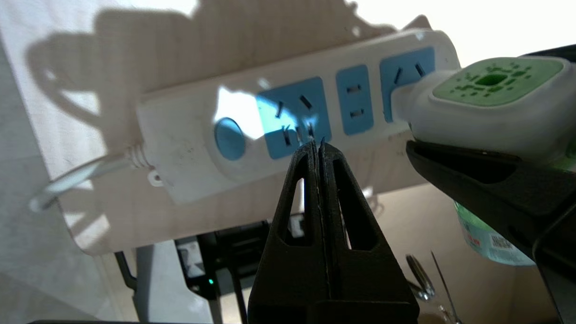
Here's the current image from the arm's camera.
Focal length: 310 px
Find a power strip. Give the pixel, then the depth in meters.
Answer:
(290,117), 0.161 m
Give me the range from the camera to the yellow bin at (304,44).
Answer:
I can't tell, because I don't see any yellow bin.
Need depth of the point at (466,91) from the camera.
Answer:
0.113 m.
